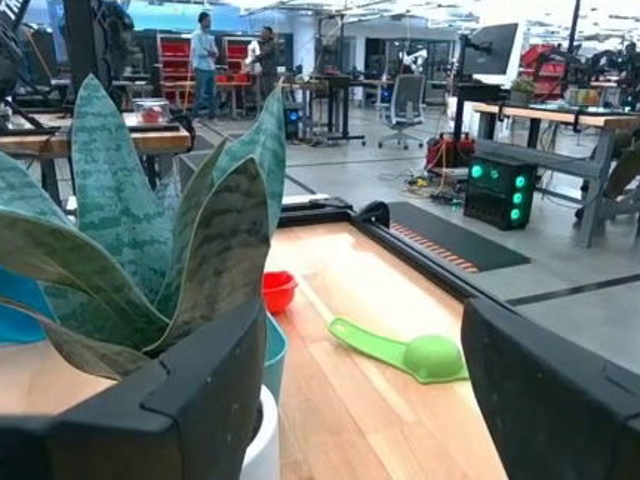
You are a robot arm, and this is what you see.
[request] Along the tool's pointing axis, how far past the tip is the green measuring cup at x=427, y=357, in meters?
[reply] Roughly 0.256 m ahead of the tips.
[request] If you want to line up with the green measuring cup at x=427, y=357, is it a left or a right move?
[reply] Right, no doubt.
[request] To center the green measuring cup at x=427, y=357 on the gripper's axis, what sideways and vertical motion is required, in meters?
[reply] The gripper should go 0.078 m to the right and 0.181 m down.
